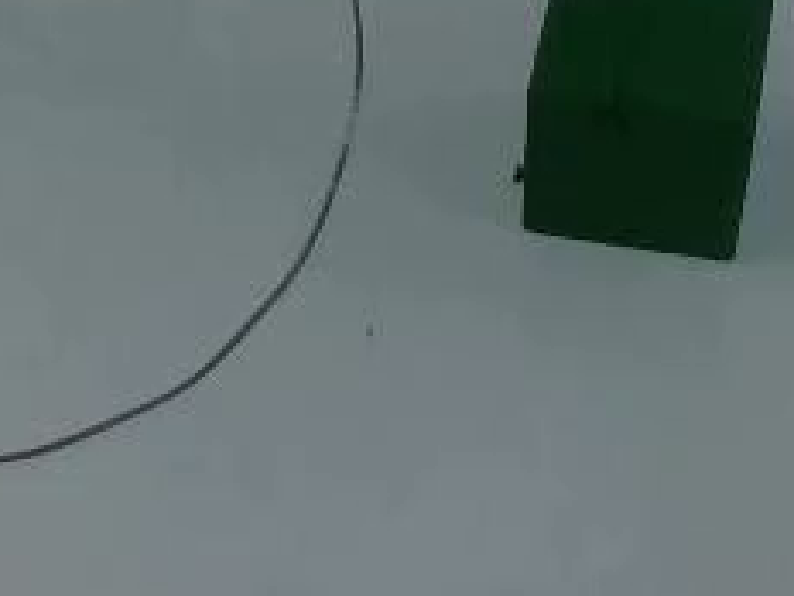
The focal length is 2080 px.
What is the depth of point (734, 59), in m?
0.448
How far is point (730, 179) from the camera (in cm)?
45.4
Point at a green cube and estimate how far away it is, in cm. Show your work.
Pixel: (641, 101)
Edge pixels: (528, 83), (759, 116)
Apparent span = sqrt((759 - 528)^2 + (116 - 83)^2) = 233 px
Actual span ≈ 4.9 cm
Distance = focal length * actual span / apparent span = 2080 * 4.9 / 233 = 43.7 cm
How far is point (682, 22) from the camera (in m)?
0.456
